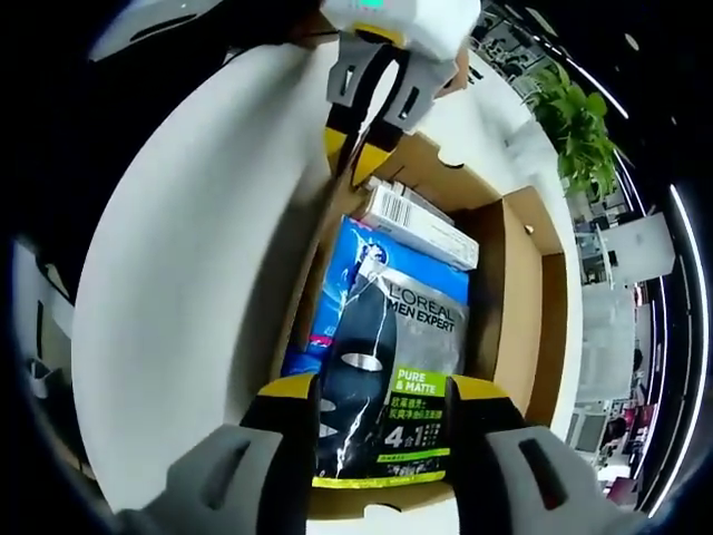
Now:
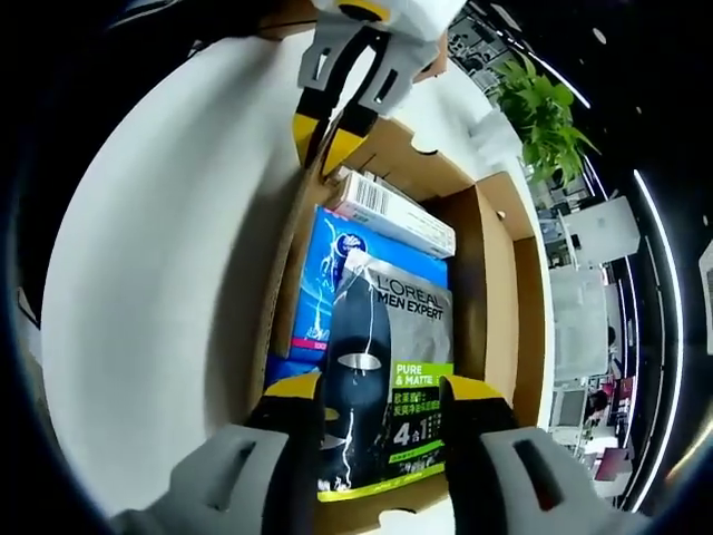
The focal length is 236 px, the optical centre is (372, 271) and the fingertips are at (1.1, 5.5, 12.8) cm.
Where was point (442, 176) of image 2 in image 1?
[469, 189]
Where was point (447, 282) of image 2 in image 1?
[467, 295]
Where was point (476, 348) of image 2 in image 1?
[487, 359]
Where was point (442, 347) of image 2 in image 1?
[450, 358]
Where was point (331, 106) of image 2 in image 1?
[359, 120]
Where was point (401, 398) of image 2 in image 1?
[399, 402]
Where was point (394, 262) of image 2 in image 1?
[411, 273]
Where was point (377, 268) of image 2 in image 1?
[390, 277]
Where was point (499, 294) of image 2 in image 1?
[519, 310]
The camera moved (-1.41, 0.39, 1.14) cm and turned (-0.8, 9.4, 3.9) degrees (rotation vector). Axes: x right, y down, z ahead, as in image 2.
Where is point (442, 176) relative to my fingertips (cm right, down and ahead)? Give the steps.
Same point in image 1: (469, 189)
Lens distortion: too large to triangulate
Depth by eye ≈ 22.5 cm
Right of the camera ≈ 7.4 cm
Down from the camera ≈ -10.0 cm
Offset = (right, down, depth) - fingertips = (7.4, -10.0, 22.5) - (1.1, 5.5, 12.8) = (6.3, -15.5, 9.7) cm
Is that point where the fingertips would close? no
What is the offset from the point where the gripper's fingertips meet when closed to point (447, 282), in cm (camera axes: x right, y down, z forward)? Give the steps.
Same point in image 1: (467, 295)
Lens distortion: too large to triangulate
Depth by eye ≈ 21.3 cm
Right of the camera ≈ 7.0 cm
Down from the camera ≈ 1.0 cm
Offset = (right, down, depth) - fingertips = (7.0, 1.0, 21.3) - (1.1, 5.5, 12.8) = (5.9, -4.5, 8.5) cm
Is that point where the fingertips would close? no
